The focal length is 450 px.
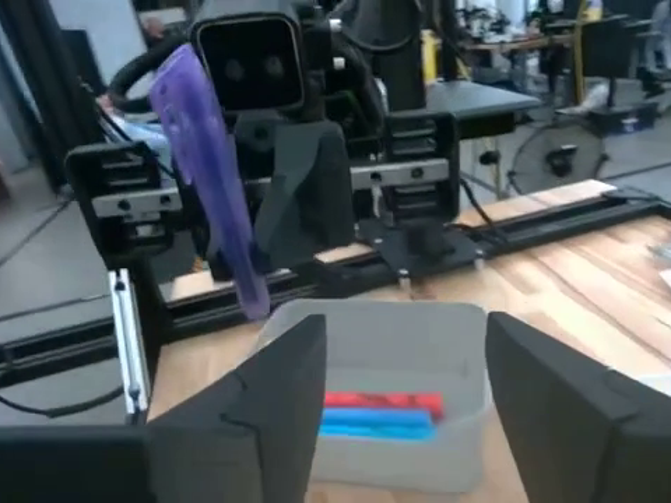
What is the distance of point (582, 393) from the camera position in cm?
6.5

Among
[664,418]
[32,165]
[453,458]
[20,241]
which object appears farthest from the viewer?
[32,165]

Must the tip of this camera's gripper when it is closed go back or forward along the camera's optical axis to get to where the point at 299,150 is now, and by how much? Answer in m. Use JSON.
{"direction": "forward", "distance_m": 0.084}

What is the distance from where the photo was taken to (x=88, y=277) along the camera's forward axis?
2.846 metres

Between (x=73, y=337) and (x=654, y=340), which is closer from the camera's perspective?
(x=654, y=340)

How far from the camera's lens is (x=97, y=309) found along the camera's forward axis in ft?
8.032

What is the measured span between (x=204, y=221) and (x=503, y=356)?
0.501 ft

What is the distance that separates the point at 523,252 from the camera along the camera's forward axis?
24.44 inches

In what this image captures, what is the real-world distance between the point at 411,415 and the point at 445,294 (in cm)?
22.4

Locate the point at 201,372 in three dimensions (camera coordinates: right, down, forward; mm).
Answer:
(-144, 131, 499)

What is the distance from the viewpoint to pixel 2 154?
455.1cm

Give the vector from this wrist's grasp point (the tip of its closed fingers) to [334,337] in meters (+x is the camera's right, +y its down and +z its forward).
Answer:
(-0.018, 0.065, 0.336)

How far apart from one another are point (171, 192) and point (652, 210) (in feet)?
2.310

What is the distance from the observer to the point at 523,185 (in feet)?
8.645

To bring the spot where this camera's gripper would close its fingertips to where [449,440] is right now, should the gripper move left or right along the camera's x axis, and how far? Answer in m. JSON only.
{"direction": "right", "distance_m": 0.057}

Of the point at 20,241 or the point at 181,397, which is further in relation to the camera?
the point at 20,241

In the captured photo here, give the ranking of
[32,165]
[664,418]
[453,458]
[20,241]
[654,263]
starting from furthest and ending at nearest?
1. [32,165]
2. [20,241]
3. [654,263]
4. [453,458]
5. [664,418]

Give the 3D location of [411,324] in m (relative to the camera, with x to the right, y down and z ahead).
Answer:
(0.071, 0.068, 0.415)

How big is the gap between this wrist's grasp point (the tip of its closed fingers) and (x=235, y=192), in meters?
0.065

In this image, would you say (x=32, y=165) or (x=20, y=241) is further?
(x=32, y=165)

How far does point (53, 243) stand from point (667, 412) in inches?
160.26

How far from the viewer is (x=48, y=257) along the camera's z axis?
129.61 inches

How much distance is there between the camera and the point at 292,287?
1.986 feet

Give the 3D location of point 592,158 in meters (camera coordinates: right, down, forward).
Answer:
(1.569, -0.569, 2.651)

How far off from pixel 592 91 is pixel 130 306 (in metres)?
5.136

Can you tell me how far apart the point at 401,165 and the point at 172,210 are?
4.56 inches

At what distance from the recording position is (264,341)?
41.2 centimetres
